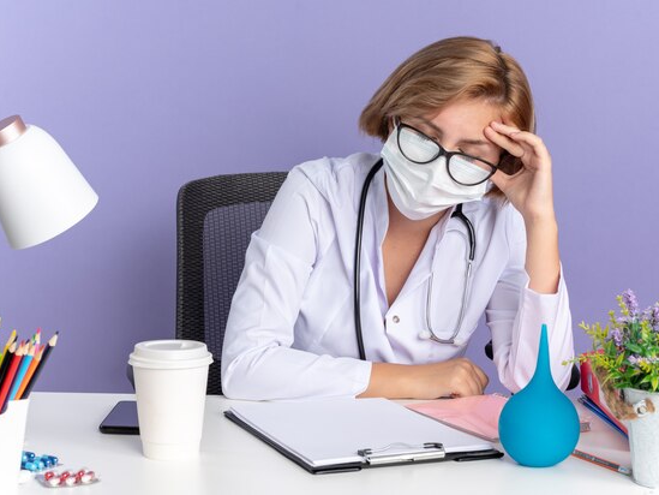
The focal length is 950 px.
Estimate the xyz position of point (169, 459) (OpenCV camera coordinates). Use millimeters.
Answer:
(-190, 252, 1128)

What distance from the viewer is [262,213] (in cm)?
205

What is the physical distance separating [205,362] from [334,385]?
0.39m

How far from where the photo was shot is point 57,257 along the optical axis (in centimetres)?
247

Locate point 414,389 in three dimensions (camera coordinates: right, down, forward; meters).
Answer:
(0.13, 0.22, 1.47)

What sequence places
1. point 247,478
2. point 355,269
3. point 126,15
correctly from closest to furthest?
point 247,478
point 355,269
point 126,15

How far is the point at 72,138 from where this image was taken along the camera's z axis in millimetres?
2425

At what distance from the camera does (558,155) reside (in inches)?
97.3

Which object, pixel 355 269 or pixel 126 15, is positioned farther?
pixel 126 15

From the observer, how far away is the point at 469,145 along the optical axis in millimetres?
1631

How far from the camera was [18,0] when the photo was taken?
2.39 meters

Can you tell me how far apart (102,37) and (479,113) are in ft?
3.86

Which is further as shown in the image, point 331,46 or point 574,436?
point 331,46

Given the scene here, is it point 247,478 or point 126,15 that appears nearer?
point 247,478

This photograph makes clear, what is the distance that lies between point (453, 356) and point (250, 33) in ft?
3.54

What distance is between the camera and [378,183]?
5.91 ft

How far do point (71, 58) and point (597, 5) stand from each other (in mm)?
1350

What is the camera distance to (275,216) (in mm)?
1704

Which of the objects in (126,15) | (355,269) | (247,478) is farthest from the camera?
(126,15)

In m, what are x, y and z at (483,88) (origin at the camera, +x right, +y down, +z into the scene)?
(0.27, -0.28, 1.66)

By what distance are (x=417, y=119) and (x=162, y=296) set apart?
3.61 ft

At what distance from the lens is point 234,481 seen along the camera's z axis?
3.47 feet

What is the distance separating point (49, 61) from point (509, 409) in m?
1.71
